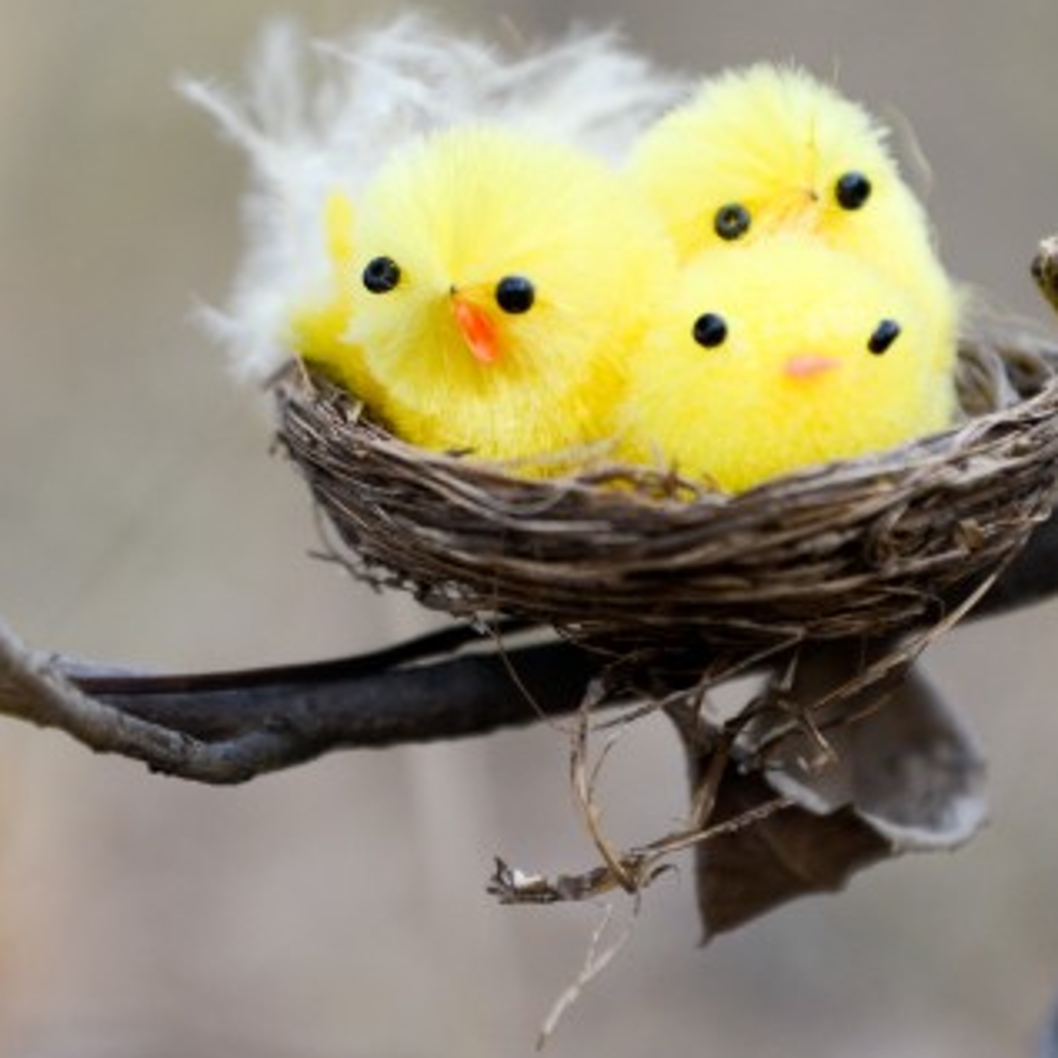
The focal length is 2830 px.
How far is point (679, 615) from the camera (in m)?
0.215
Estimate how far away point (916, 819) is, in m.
0.217
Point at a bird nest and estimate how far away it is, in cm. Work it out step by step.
Position in the image: (702, 535)
Opposite edges: (335, 535), (1049, 502)
Size in the image = √((1049 − 335)² + (535 − 502)²) = 715 px
Actual size ≈ 5.5 cm
Distance = focal length × actual size ÷ size in the image = 2830 × 5.5 ÷ 715 = 21.8 cm
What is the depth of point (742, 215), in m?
0.256
